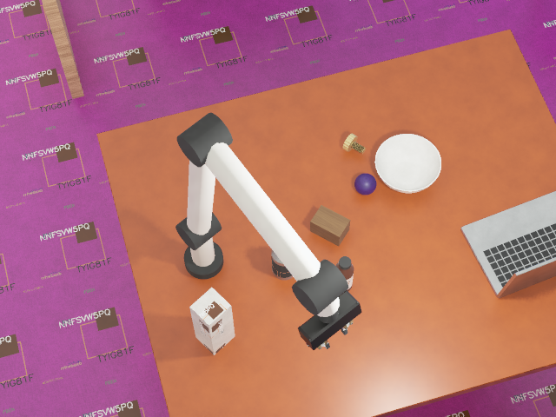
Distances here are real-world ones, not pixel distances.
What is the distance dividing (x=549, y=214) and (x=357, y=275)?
0.519 m

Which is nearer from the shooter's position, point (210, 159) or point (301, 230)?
point (210, 159)

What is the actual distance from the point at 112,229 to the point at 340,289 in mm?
1654

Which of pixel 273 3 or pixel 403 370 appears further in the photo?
pixel 273 3

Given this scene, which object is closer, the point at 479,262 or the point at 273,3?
the point at 479,262

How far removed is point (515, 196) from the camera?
2919 millimetres

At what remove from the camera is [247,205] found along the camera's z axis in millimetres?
2166

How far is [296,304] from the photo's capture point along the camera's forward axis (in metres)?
2.787

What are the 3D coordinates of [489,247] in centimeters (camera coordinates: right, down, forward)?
(53.0, 9.7, 284.0)

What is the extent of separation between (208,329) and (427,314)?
0.557m

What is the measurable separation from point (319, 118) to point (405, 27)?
1.127m

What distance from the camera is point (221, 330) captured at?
8.682ft

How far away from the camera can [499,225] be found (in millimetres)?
2868

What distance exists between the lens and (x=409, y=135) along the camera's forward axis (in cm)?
293.5

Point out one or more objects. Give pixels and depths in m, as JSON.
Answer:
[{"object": "box", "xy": [213, 321], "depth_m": 2.560}, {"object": "bowl", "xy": [407, 162], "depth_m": 2.964}]

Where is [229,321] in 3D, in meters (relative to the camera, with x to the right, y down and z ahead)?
(-0.112, 0.262, 2.642)

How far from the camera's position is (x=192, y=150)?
2170 millimetres

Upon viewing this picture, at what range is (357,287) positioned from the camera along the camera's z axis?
2.807m
